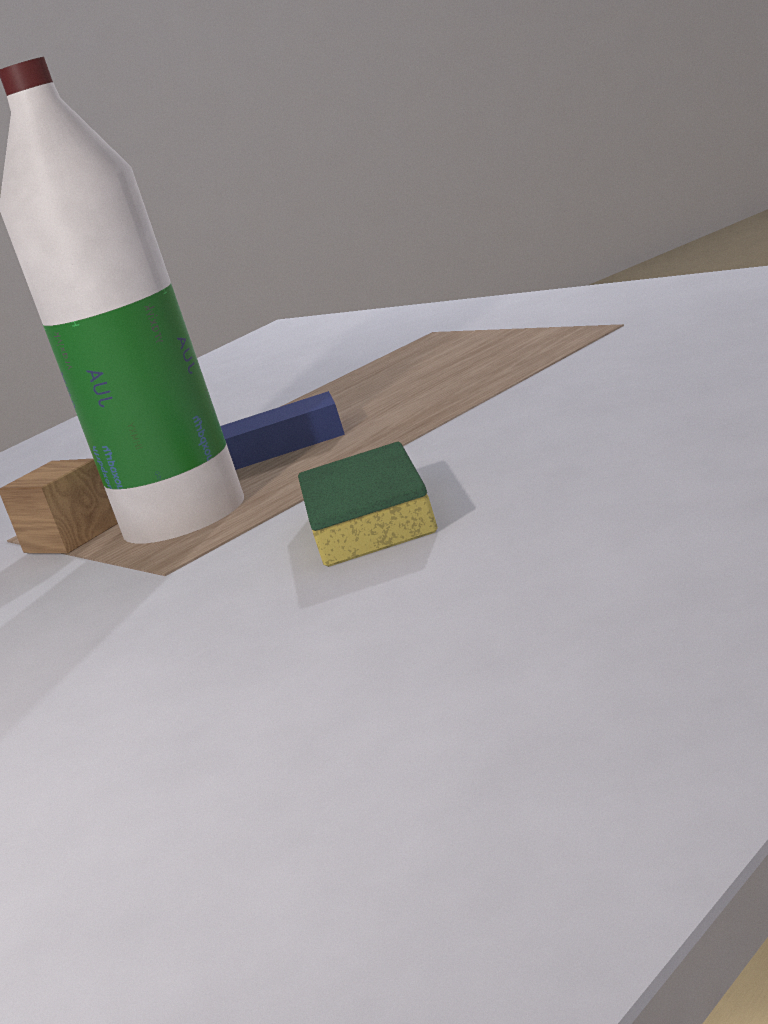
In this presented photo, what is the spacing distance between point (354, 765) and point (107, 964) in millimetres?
129

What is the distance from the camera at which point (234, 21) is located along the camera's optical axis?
3.684m

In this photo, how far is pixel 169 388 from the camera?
0.887 meters

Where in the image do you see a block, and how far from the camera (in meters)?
(58, 506), 0.940 meters

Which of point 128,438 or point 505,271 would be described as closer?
point 128,438

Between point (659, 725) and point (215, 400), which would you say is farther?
point (215, 400)

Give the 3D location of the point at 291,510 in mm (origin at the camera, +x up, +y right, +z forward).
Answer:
(1, -61, 897)

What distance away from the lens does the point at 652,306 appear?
1.130m

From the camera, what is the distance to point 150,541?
0.915m

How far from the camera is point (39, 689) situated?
73.3 cm

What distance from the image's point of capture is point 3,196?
85.8 cm

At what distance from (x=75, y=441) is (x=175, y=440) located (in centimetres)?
42.1

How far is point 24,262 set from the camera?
0.867 meters

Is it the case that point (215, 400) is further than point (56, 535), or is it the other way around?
point (215, 400)

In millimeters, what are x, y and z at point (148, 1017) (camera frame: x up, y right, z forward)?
(-163, -76, 442)

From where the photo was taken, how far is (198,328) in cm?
377.3

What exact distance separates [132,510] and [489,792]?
0.463 meters

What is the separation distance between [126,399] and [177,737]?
0.313m
